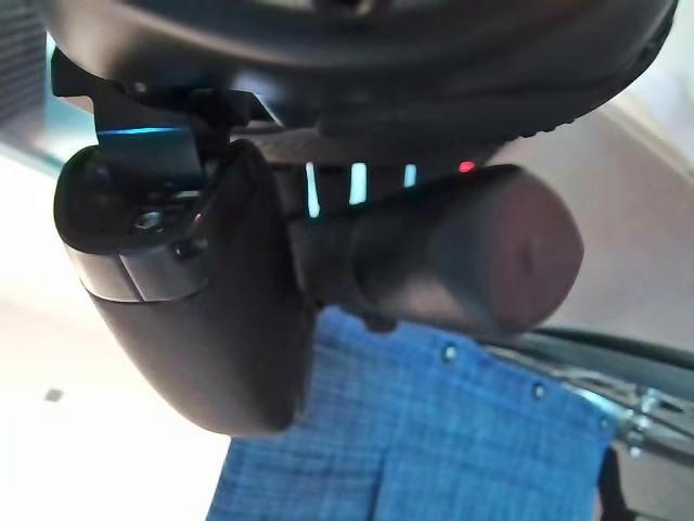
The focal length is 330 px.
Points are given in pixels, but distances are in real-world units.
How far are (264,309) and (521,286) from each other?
1.98 inches

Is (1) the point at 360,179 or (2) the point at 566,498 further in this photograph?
(2) the point at 566,498

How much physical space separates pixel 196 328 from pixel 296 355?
2.8cm

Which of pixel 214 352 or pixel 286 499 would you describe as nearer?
pixel 214 352

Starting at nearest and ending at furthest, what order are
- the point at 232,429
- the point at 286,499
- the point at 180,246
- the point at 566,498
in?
the point at 180,246 < the point at 232,429 < the point at 286,499 < the point at 566,498

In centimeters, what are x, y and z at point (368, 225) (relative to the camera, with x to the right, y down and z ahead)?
(0.5, -1.0, 7.4)

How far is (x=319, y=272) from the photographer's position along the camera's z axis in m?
0.08

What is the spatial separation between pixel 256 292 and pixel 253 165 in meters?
0.02

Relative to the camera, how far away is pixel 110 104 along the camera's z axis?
52 millimetres

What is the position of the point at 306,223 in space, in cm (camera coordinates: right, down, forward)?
(-1.2, -1.4, 9.2)

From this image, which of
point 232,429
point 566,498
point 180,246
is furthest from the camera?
point 566,498

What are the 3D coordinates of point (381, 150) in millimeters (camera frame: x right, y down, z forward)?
(7, -25, 69)

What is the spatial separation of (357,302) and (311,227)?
0.03 meters

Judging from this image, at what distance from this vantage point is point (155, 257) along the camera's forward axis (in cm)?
5.0

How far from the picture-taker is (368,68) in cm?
4.7

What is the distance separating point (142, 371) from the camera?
6.9cm

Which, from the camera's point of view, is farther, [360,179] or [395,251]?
[360,179]

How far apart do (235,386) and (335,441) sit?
127 mm

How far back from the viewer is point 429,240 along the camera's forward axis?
60 millimetres

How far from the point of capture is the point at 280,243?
0.07m

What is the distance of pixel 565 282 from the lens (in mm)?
67

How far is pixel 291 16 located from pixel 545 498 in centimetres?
34.4

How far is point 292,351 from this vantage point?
8.0 cm
